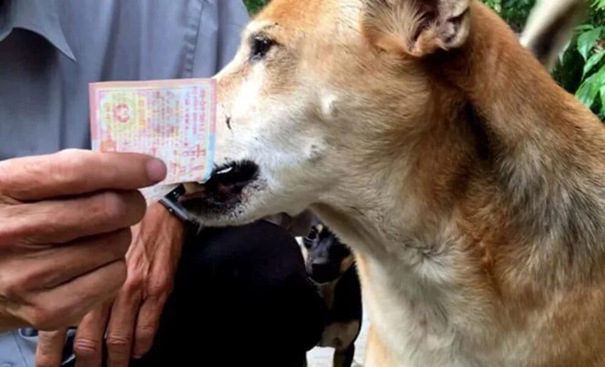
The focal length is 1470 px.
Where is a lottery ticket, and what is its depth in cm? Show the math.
Location: (157, 125)
Edge pixels: (90, 100), (214, 146)
Size in pixels = sqrt((214 - 90)^2 + (146 - 100)^2) = 132 px
Actual size ≈ 7.0 cm
Depth = focal length * actual size / size in pixels = 1470 * 7.0 / 132 = 78.0 cm
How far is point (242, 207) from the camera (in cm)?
93.2
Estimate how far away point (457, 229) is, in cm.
91.9
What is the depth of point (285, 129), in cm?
91.9
